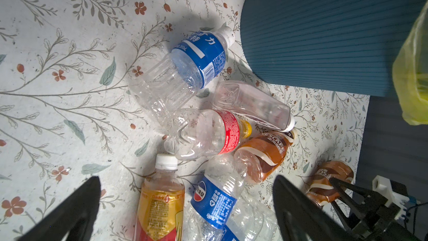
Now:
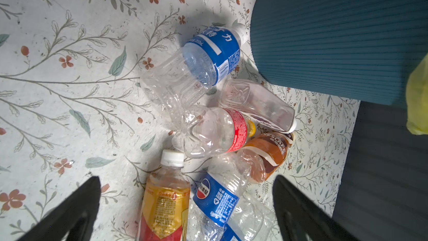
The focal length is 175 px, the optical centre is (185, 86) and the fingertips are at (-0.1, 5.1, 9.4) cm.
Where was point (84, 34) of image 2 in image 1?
[74, 49]
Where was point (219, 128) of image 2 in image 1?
[209, 129]
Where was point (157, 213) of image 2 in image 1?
[150, 216]
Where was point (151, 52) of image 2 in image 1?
[140, 60]
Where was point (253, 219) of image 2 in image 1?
[253, 221]
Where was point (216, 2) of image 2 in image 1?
[202, 7]
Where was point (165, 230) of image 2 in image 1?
[159, 232]
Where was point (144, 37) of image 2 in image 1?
[132, 47]
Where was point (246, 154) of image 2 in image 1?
[243, 154]
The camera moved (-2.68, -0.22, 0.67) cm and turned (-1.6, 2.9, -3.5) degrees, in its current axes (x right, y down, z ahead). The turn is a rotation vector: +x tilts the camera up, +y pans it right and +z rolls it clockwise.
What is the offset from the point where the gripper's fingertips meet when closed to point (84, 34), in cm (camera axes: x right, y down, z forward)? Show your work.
In image 1: (74, 49)
Lens distortion: small
With the camera's turn undone = (74, 49) rotated by (1.6, -2.9, 3.5) degrees = (63, 35)
Disparity in x = 63 - 84 = -21 px
Pixels from centre = 63 - 185 = -122 px
Depth = (focal length × move right - pixels from centre × move ahead) / disparity = (175 × (-2.68) - (-122) × 0.67) / (-21) = (-469 - (-81.74)) / (-21) = -387.26 / (-21) = 18.4 cm
Right of the camera ≈ -10.7 cm
Down from the camera ≈ -5.2 cm
Offset = (right, down, depth) - fingertips = (-10.7, -5.2, 18.4) - (-0.1, 5.1, 9.4) = (-10.6, -10.3, 9.0) cm
Would closing now pinch that exact spot? no
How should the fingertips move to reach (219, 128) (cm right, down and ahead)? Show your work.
In image 1: (209, 129)
Lens distortion: small
With the camera's turn undone = (209, 129) rotated by (1.6, -2.9, 3.5) degrees = (197, 125)
Disparity in x = 197 - 219 = -22 px
Pixels from centre = 197 - 185 = 12 px
Depth = (focal length × move right - pixels from centre × move ahead) / disparity = (175 × (-2.68) - 12 × 0.67) / (-22) = (-469 - 8.04) / (-22) = -477.04 / (-22) = 21.7 cm
Right of the camera ≈ 4.1 cm
Down from the camera ≈ 4.8 cm
Offset = (right, down, depth) - fingertips = (4.1, 4.8, 21.7) - (-0.1, 5.1, 9.4) = (4.2, -0.3, 12.3) cm
Would closing now pinch that exact spot? no
